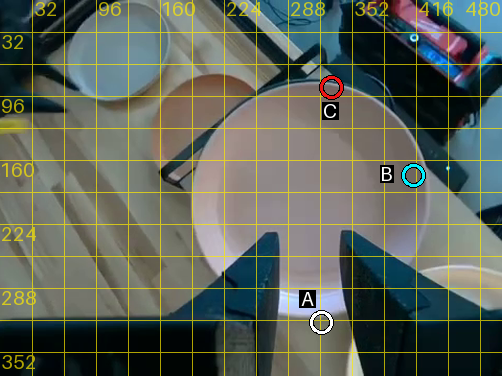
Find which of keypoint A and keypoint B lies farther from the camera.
keypoint A

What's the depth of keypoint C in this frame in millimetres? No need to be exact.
287

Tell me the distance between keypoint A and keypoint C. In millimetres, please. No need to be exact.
306

